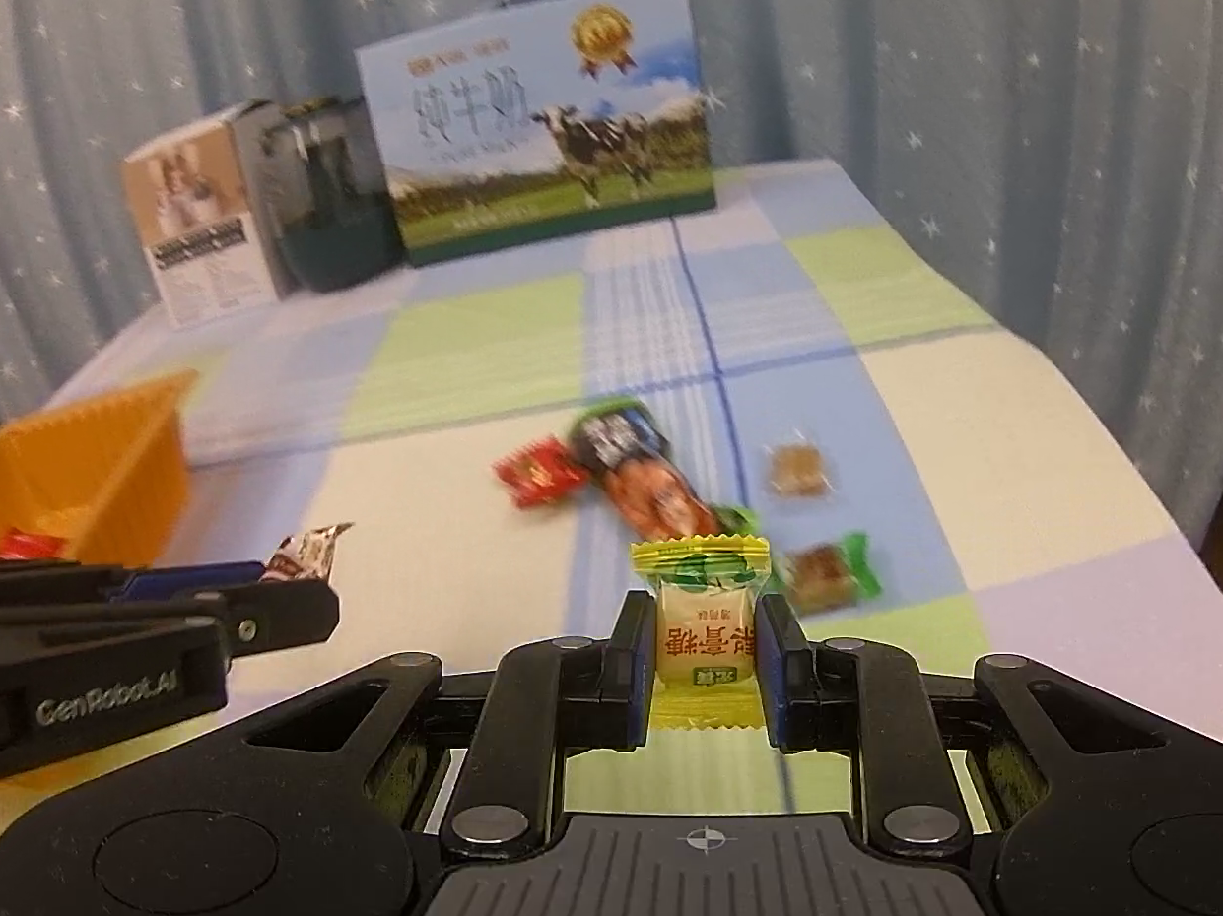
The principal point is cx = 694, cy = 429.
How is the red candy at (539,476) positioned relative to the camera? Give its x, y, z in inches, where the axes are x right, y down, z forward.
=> (-2.8, 0.7, 12.5)
